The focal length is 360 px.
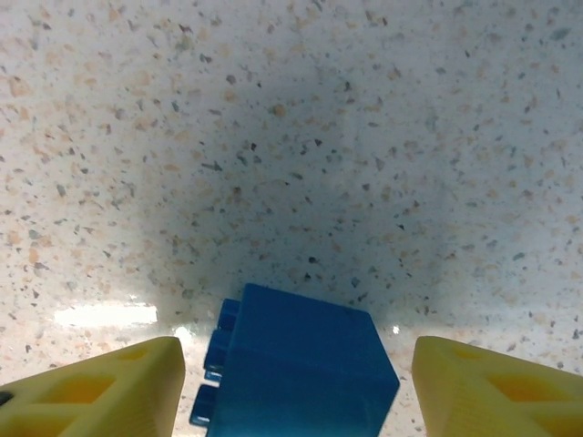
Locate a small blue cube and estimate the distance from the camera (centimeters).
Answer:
[296,373], 7.5 centimeters

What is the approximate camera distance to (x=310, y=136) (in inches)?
3.68

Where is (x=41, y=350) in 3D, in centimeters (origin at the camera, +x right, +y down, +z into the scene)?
(-7.7, 4.0, 10.9)

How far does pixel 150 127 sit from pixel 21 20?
0.038 m

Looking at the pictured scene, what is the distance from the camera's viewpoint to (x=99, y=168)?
9.5cm

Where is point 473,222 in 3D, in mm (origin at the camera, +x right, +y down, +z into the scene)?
(51, 0, 100)

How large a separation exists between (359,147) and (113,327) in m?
0.089

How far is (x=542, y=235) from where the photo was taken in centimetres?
10.2

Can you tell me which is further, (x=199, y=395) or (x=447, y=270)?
(x=447, y=270)

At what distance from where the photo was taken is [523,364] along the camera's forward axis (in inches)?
2.85

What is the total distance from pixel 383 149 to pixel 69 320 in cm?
10.4

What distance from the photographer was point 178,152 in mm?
94

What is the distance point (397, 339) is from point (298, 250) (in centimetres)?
4.2

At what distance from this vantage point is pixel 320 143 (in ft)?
0.308

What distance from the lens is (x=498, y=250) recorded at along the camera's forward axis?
103 millimetres

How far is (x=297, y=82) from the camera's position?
0.295 feet
